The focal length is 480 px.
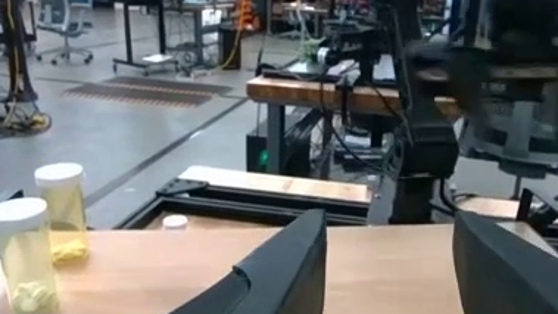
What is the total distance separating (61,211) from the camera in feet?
1.076

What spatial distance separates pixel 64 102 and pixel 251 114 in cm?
170.8

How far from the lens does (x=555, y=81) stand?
1.194ft

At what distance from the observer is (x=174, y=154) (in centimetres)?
344.2

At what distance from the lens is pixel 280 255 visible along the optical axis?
0.080 m

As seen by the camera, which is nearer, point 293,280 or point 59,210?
point 293,280

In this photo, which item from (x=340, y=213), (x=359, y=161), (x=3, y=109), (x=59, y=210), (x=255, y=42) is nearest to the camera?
(x=59, y=210)

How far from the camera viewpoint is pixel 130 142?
3.688m

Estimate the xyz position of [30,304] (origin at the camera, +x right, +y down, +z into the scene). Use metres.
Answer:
(-0.135, 0.081, 0.287)

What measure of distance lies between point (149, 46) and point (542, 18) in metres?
6.196

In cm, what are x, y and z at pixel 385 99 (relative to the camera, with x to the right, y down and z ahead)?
(35.9, -19.3, 157.3)

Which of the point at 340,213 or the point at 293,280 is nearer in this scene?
the point at 293,280

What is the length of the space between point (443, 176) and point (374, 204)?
12.7 centimetres

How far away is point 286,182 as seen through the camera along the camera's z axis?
822 millimetres

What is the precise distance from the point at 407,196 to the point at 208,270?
0.384 m

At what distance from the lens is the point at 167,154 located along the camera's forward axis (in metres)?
3.444

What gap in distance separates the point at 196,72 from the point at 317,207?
537.1cm

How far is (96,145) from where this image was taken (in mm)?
3615

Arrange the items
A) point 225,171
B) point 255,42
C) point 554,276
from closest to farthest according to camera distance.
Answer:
point 554,276
point 225,171
point 255,42

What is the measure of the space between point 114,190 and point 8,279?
2.723 meters

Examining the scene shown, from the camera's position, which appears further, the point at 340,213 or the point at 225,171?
the point at 225,171

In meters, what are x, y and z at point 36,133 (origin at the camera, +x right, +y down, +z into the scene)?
(-1.777, -0.177, 3.850)

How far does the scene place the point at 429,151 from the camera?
0.599 metres
